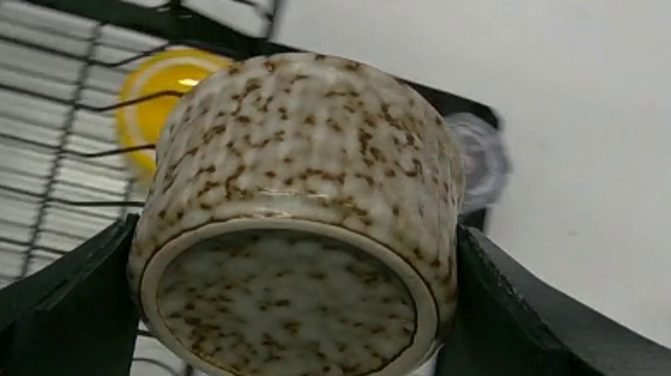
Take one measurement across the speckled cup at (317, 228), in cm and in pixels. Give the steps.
Actual size ≈ 5.7 cm
Endpoints: (151, 192), (454, 259)
Size in pixels = √((454 - 151)² + (259 - 192)²) = 310 px
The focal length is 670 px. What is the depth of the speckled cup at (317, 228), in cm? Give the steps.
Distance = focal length × actual size / size in pixels = 670 × 5.7 / 310 = 12.3 cm
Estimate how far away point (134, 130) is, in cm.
39.5
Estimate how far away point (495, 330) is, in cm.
10.5
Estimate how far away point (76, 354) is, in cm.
10.1
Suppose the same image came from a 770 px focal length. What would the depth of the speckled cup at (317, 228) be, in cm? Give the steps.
Distance = focal length × actual size / size in pixels = 770 × 5.7 / 310 = 14.2 cm
